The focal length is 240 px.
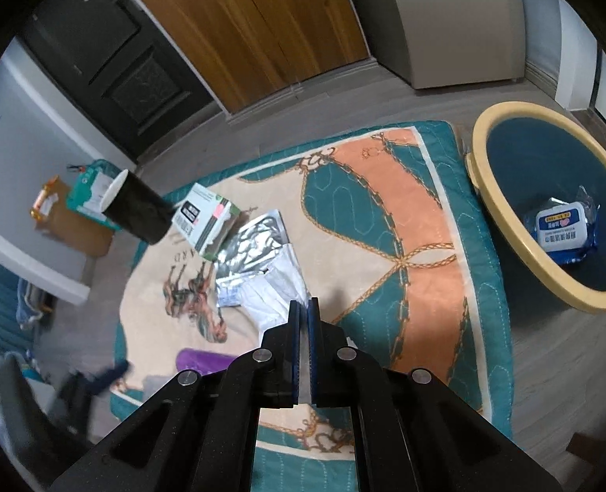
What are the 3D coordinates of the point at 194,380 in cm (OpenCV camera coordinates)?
(-3.5, 4.3, 6.3)

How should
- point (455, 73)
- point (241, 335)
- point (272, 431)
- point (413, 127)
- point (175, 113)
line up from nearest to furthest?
point (272, 431), point (241, 335), point (413, 127), point (455, 73), point (175, 113)

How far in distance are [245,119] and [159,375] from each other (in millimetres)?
913

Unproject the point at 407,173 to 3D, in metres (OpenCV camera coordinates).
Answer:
(0.104, -0.073, 0.217)

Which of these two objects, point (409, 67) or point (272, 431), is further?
point (409, 67)

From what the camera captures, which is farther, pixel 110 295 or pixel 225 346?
pixel 110 295

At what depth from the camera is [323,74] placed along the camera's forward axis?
2.395ft

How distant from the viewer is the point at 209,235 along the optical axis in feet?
0.84

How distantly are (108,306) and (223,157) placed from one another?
2.665 feet

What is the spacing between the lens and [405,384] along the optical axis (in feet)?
0.22

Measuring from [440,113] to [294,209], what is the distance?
60.3 centimetres

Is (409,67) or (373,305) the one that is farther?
(409,67)

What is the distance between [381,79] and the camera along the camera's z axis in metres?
0.71

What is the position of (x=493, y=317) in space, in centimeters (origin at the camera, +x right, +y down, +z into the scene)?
(14.1, 5.2, 13.1)

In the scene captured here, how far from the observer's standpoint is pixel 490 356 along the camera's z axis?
0.12 m

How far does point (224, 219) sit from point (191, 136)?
45.70 inches

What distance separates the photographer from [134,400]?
0.22 meters

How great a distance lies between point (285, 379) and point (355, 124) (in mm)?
712

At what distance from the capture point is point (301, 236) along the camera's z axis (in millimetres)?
240

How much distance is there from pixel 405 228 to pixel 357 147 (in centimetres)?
11.9

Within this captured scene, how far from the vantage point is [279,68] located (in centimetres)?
68.6

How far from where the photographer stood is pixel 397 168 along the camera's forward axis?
22.5cm

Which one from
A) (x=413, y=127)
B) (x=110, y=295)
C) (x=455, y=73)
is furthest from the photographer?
(x=110, y=295)
